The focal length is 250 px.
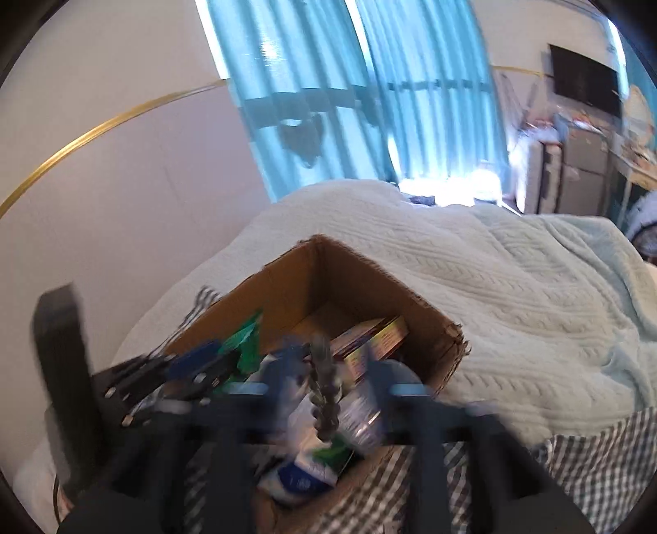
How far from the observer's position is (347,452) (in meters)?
0.20

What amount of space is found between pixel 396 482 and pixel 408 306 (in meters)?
0.24

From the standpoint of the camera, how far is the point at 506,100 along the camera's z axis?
1228 mm

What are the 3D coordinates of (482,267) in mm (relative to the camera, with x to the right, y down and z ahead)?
(308, -13, 438)

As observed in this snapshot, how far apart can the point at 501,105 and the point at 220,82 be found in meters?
1.96

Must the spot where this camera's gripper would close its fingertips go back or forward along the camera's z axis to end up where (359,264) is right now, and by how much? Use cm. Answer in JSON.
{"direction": "forward", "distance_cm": 15.6}

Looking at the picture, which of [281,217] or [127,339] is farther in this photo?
[281,217]

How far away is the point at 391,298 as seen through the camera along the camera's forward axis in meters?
0.28

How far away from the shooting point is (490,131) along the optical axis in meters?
1.48

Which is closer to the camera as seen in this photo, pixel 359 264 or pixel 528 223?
pixel 359 264

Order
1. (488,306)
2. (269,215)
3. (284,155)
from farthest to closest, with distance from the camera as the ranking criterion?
(284,155) > (269,215) > (488,306)

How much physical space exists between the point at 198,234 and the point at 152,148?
28.3 centimetres

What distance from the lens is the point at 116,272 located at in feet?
1.48

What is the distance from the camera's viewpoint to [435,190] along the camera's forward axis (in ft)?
6.37

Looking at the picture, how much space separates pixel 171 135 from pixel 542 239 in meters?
0.95

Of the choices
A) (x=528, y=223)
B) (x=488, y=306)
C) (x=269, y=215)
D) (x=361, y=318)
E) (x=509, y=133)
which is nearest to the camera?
(x=361, y=318)

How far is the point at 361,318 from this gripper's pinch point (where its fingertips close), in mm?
226

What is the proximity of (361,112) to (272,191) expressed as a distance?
3.042 ft

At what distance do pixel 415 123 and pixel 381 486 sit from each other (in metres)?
2.36

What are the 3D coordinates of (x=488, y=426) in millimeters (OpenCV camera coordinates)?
(49, 47, 56)

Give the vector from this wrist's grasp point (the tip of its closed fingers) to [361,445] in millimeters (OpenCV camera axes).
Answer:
(28, 112, 53)

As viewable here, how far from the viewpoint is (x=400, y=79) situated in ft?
5.27

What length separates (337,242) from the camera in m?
0.30

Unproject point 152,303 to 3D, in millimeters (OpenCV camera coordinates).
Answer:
(-470, 77, 553)

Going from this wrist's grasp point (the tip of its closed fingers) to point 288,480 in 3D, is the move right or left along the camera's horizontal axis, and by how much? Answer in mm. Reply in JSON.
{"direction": "left", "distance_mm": 40}

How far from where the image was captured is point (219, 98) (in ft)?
1.88
